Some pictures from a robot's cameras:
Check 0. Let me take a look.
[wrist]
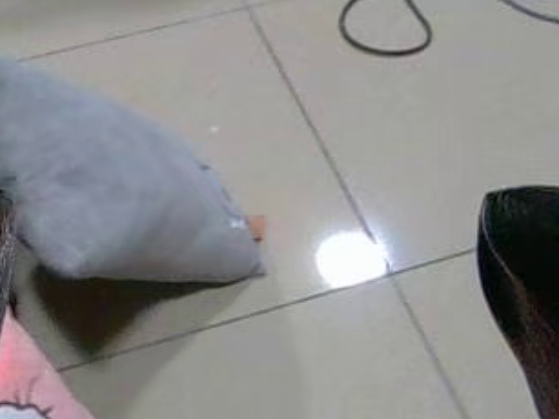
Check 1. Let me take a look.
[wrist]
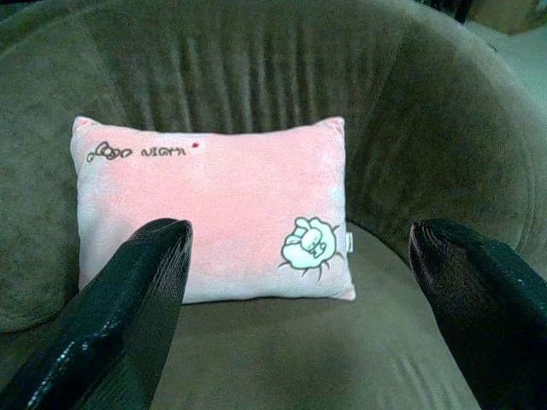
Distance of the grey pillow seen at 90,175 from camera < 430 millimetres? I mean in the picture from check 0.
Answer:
no
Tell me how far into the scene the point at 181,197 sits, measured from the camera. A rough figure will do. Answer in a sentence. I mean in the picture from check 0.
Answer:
I'd estimate 780 millimetres.
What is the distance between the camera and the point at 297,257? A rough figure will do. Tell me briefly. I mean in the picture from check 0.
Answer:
962 millimetres from the camera.
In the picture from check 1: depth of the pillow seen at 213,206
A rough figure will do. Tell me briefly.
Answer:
468 millimetres.
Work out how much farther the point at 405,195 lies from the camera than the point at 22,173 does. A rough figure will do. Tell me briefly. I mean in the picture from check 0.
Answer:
Close to 386 millimetres.
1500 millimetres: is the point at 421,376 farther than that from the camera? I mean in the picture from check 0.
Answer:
no
